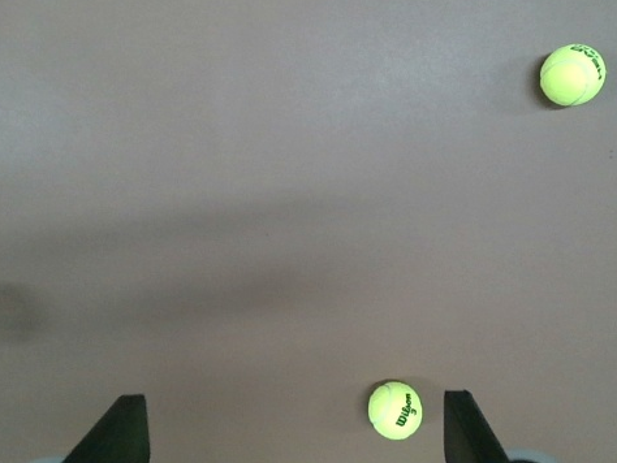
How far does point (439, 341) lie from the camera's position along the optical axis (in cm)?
65.8

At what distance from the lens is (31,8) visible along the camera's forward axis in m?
0.599

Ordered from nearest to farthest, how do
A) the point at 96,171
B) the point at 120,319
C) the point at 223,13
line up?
the point at 223,13
the point at 96,171
the point at 120,319

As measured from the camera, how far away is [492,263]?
24.86 inches

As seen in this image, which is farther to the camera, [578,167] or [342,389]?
[342,389]

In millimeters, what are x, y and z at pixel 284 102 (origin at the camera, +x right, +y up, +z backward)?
(-29, 156, -605)

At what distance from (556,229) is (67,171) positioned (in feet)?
2.029

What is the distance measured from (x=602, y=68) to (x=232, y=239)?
0.472m

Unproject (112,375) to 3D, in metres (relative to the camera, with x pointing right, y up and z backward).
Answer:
(-0.265, -0.194, -0.696)

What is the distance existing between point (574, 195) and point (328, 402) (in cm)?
41.7

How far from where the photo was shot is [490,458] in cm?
11.4

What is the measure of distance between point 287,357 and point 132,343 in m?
0.208

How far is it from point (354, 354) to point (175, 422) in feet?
0.874

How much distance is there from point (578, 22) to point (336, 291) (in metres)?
0.435

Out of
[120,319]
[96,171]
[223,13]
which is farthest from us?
[120,319]

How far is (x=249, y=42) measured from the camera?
0.593 meters

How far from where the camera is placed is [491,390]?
66.9 cm

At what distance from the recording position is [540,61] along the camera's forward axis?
1.890 ft

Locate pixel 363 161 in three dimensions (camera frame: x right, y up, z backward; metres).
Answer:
(0.068, 0.086, -0.615)

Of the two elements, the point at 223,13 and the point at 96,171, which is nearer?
the point at 223,13

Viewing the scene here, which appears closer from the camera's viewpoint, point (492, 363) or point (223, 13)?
point (223, 13)

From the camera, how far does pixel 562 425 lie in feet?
2.210

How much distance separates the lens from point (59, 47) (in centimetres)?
60.7
